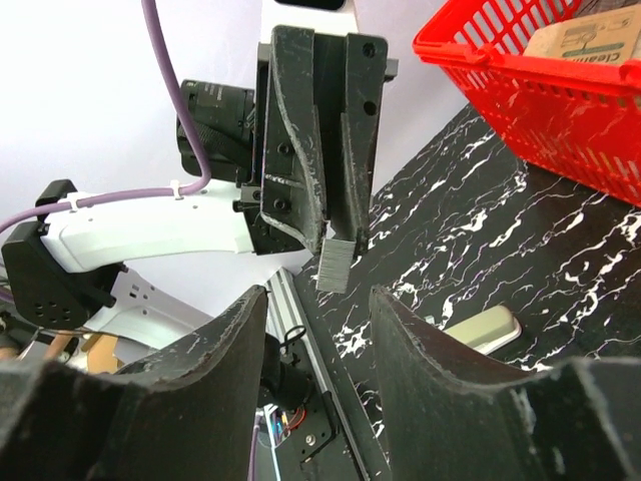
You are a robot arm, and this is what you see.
Q1. Compared with the point at x=533, y=408, is the point at x=12, y=144 closer to the camera? Reply YES or NO.
A1. NO

Q2. Range to the point at x=568, y=115?
A2. Maybe 14.1 inches.

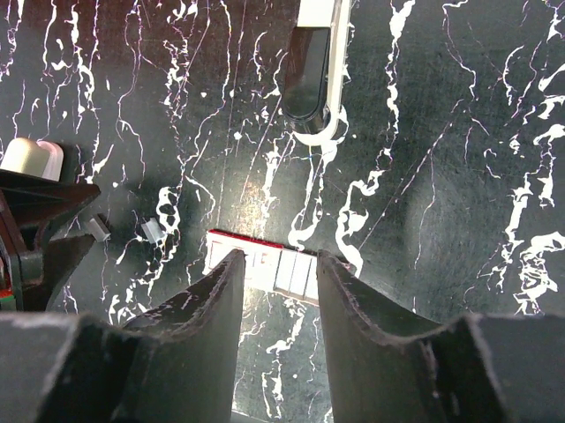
Q3. Range to the point at x=324, y=181?
A3. Maybe 11.2 inches.

